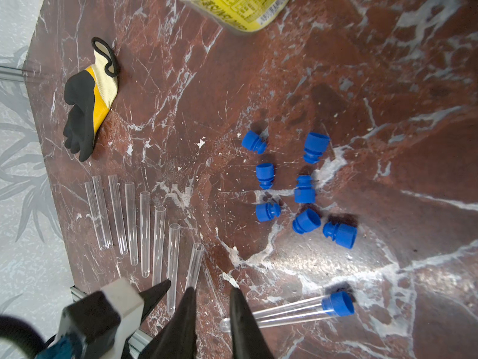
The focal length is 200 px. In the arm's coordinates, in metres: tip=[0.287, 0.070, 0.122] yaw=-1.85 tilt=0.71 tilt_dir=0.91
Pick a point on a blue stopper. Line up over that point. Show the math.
Blue stopper: pixel (337, 303)
Going straight down, the gripper lands at: (292, 217)
Gap right in the image ≈ 0.043 m
Gap up in the image ≈ -0.053 m
Image right, in the arm's axes = (cos(yaw), sin(yaw)) = (cos(-1.85), sin(-1.85)) = (-0.276, -0.961)
Image up, in the arm's axes = (-sin(yaw), cos(yaw)) = (0.961, -0.276)
Move = gap right × image right + gap up × image up = 0.043 × (-0.276, -0.961) + (-0.053) × (0.961, -0.276) = (-0.063, -0.027) m
New position = tip + move = (0.287, 0.070) + (-0.063, -0.027) = (0.224, 0.043) m
Distance to move = √((-0.063)² + (-0.027)²) = 0.069 m
Lined up to begin with (within 0.02 m)? 0.069 ≥ 0.02, so no
